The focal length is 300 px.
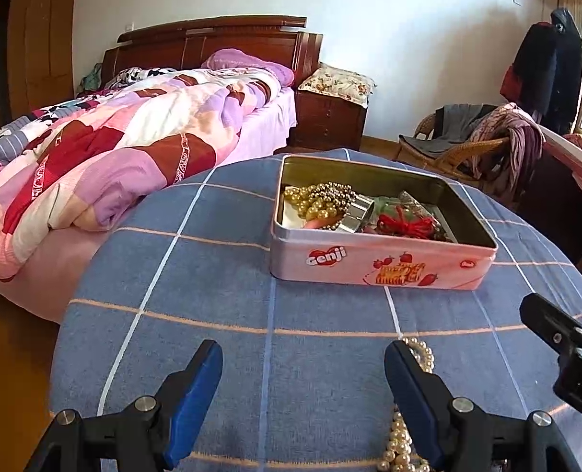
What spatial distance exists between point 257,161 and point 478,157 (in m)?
1.12

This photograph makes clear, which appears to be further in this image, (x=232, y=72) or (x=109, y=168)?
(x=232, y=72)

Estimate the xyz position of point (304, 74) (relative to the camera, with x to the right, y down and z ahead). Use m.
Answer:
(0.088, -1.247, 2.017)

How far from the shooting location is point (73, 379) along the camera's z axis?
0.13 meters

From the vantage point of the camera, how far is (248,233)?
0.27 m

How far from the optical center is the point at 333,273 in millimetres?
224

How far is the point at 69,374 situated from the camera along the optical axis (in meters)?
0.13

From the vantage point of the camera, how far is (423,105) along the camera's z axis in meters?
2.18

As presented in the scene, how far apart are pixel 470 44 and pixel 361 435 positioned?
9.293 ft

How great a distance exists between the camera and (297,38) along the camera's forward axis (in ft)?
6.28

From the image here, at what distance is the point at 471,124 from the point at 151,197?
150.8 centimetres

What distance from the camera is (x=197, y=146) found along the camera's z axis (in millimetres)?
667

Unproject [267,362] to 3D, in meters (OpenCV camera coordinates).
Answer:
(-0.015, 0.077, 0.168)

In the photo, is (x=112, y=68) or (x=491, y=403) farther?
(x=112, y=68)

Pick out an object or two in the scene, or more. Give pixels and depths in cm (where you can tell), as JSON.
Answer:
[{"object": "pink patchwork quilt", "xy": [108, 163], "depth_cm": 49.9}, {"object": "pink rectangular biscuit tin", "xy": [383, 269], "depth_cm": 22.2}, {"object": "red knotted cord", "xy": [410, 226]}, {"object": "white pearl necklace", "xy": [400, 451]}]

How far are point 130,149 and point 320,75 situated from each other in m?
1.85

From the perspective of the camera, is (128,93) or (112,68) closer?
(128,93)

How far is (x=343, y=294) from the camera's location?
0.22 m
